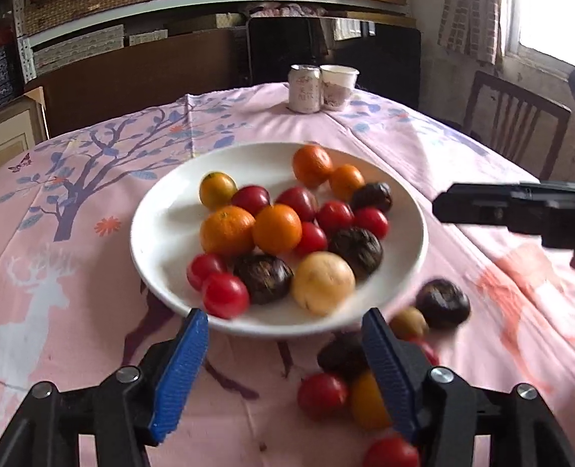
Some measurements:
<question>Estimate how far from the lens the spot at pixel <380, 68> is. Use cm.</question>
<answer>135.7cm.</answer>
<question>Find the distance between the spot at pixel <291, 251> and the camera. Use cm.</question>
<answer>23.8cm.</answer>
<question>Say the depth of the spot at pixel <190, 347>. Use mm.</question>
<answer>95mm.</answer>
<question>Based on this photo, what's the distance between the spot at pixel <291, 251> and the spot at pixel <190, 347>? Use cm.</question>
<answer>14.9cm.</answer>
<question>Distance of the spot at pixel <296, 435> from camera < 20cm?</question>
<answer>Yes.</answer>
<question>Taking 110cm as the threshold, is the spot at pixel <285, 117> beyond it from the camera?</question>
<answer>No.</answer>
